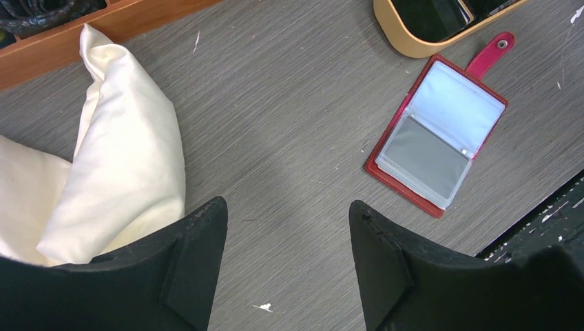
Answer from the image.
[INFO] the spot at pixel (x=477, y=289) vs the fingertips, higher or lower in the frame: lower
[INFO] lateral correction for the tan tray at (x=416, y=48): right: 5.2 in
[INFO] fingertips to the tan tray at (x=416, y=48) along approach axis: 8.1 in
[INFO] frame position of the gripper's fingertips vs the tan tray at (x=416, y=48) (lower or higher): lower
